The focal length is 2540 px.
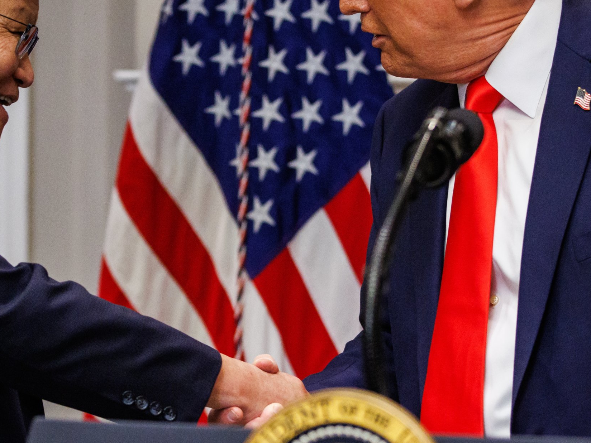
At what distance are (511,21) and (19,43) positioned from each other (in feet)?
2.29

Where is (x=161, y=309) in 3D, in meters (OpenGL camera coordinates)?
(-0.29, -0.19, -5.48)

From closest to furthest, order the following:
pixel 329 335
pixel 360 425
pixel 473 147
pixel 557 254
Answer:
pixel 360 425, pixel 473 147, pixel 557 254, pixel 329 335

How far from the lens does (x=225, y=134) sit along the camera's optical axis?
5.41 meters

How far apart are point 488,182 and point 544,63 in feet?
0.64

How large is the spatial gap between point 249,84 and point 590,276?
2.76 metres

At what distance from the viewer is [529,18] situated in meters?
2.98

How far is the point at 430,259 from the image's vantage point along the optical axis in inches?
117

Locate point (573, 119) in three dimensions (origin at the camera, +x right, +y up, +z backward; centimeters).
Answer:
(30, 11, -277)

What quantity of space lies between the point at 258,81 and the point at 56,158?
0.78m

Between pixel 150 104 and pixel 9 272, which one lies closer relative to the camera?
pixel 9 272

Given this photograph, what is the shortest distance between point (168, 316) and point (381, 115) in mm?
2055

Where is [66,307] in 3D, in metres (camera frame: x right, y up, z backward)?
(-0.26, -0.10, -2.93)

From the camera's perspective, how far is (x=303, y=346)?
540 centimetres

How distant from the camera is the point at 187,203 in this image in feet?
18.0

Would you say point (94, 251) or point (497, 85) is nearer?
point (497, 85)

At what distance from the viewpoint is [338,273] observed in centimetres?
536

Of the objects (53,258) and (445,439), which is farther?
(53,258)

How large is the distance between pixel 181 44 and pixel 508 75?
98.7 inches

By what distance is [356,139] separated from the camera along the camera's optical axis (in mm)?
5348

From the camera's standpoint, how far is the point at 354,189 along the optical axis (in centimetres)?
535

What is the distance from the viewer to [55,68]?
5974 mm

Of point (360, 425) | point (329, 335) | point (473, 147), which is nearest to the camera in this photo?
point (360, 425)
